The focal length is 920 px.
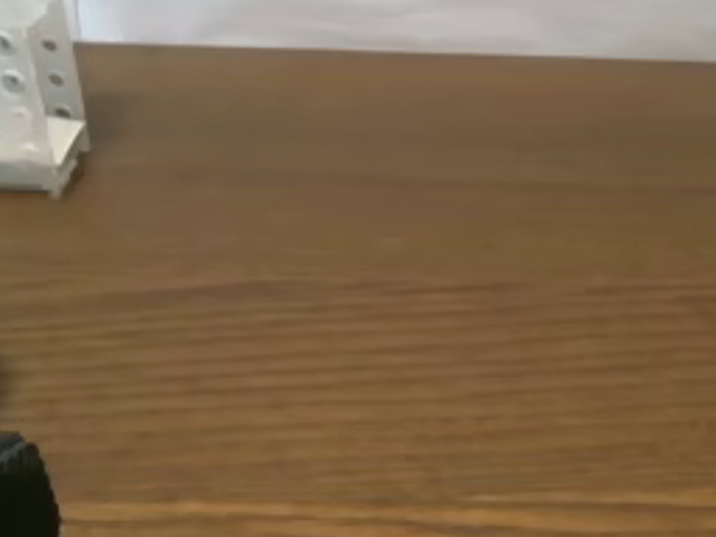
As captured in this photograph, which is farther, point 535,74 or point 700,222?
point 535,74

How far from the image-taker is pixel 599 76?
595 mm

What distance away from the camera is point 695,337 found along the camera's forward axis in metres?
0.38

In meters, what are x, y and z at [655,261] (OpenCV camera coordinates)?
(0.143, -0.003, 0.425)

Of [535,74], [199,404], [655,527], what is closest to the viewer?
[655,527]

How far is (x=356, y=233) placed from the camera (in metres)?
0.45

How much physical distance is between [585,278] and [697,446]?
0.11 m

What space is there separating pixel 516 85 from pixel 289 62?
0.15m

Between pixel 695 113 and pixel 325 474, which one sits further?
pixel 695 113

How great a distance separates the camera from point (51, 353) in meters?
0.38

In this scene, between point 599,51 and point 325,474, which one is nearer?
point 325,474

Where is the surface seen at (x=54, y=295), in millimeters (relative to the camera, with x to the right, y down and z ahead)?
(-126, 10, 412)

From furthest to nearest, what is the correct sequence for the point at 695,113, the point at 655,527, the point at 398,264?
1. the point at 695,113
2. the point at 398,264
3. the point at 655,527

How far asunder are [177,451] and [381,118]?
27.0cm

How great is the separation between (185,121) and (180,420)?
0.790 feet

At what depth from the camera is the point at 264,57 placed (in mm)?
616

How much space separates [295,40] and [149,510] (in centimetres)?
38.5

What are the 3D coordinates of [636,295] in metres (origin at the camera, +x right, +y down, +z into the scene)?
(0.127, 0.012, 0.403)

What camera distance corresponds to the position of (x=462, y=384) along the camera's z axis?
359 millimetres

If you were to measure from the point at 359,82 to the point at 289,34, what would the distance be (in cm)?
6.9

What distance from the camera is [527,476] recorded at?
32.2cm

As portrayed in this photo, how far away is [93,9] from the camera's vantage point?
2.023 ft

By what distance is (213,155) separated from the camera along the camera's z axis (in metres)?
0.51
